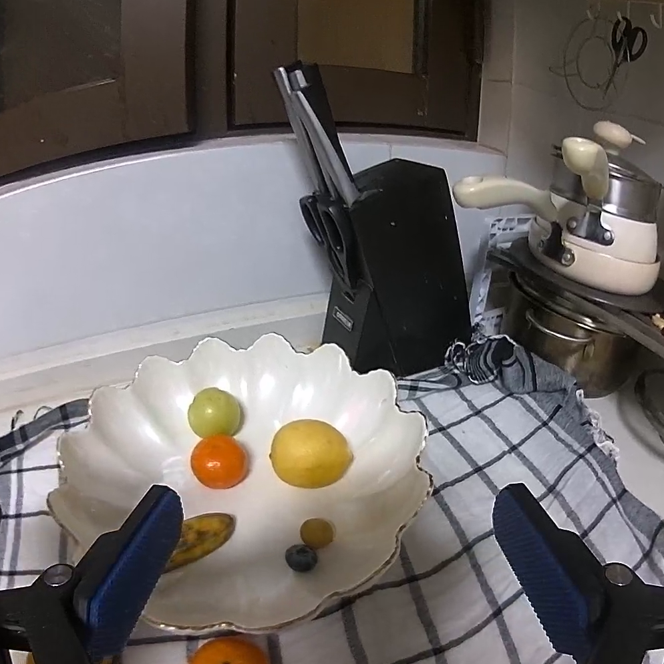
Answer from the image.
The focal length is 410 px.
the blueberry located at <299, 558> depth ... 26cm
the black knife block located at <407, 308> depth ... 41cm
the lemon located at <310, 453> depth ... 30cm
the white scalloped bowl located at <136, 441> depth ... 34cm
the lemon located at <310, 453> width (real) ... 6cm
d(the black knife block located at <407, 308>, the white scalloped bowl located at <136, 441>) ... 29cm
